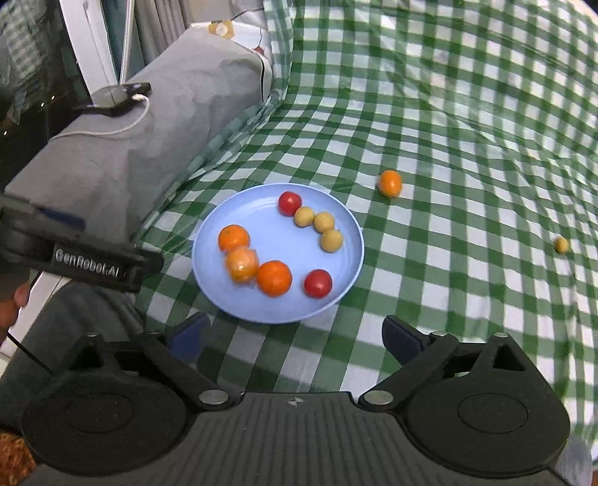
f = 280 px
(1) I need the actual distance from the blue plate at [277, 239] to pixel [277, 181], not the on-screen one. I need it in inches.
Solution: Around 3.9 in
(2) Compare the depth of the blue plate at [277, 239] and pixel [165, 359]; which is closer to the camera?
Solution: Pixel [165, 359]
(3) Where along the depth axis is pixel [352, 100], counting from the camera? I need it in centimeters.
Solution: Around 54.4 cm
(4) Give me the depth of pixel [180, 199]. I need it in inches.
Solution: Around 15.2 in
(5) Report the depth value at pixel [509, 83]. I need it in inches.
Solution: Around 15.6 in
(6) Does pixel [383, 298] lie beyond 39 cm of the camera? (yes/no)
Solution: No
